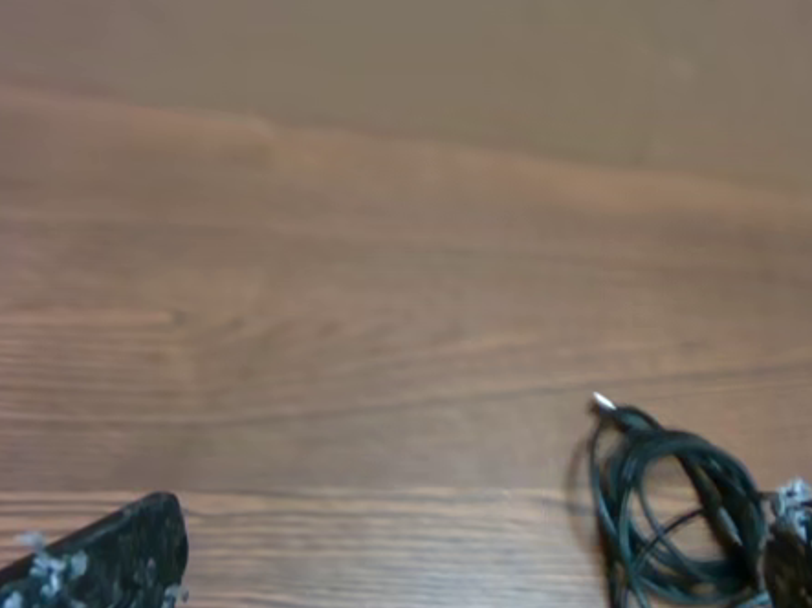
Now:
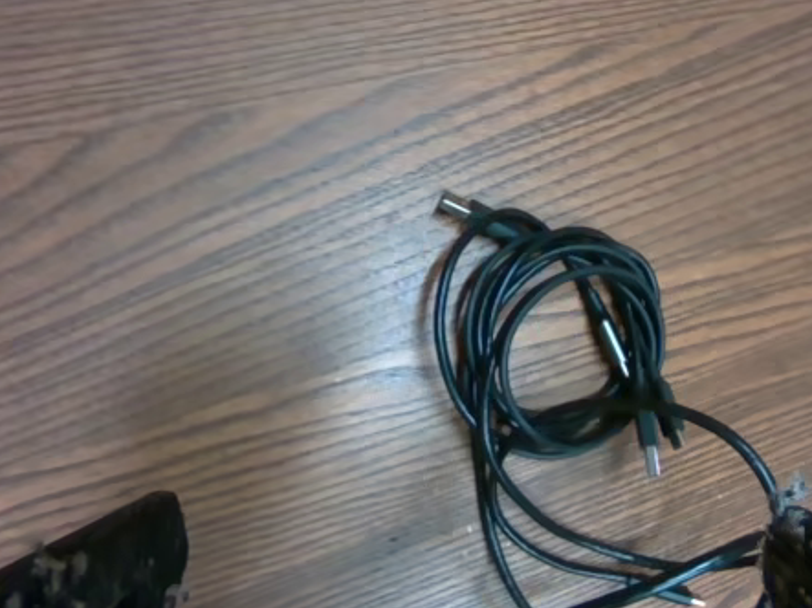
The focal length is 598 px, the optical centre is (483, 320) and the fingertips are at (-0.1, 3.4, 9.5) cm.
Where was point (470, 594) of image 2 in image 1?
out of view
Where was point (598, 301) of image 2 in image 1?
[712, 494]
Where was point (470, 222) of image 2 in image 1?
[611, 420]
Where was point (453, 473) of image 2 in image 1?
[591, 594]
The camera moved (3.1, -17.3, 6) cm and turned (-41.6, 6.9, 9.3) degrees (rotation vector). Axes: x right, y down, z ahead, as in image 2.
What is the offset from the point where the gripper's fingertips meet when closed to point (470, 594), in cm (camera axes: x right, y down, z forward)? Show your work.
Match in image 1: out of view, so can't triangulate
Depth ≈ 26.2 cm
Right of the camera = (x − centre x) × depth / focal length = (470 − 483) × 26.2 / 598 = -0.6 cm
Down from the camera = (y − centre y) × depth / focal length = (594 − 320) × 26.2 / 598 = 12.0 cm
From the fingertips = (right, down, depth) − fingertips = (-0.6, 12.0, 26.2) − (-0.1, 3.4, 9.5) = (-0.5, 8.6, 16.7) cm
Between the fingers? no
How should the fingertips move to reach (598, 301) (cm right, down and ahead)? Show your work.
Match in image 1: (712, 494)
Lens distortion: small
Without the rotation = (712, 494) rotated by (41.6, -6.9, -9.3) degrees = (633, 2)
Parallax in y = 2 − 301 = -299 px
Pixels from centre = 2 − 320 = -318 px
Depth = (focal length × move down − pixels from centre × move ahead) / parallax = (598 × (-17.3) − (-318) × 6) / (-299) = (-10345.4 − (-1908)) / (-299) = -8437.4 / (-299) = 28.2 cm
Right of the camera = (x − centre x) × depth / focal length = (598 − 483) × 28.2 / 598 = 5.4 cm
Down from the camera = (y − centre y) × depth / focal length = (301 − 320) × 28.2 / 598 = -0.9 cm
From the fingertips = (right, down, depth) − fingertips = (5.4, -0.9, 28.2) − (-0.1, 3.4, 9.5) = (5.5, -4.3, 18.7) cm
Between the fingers? no
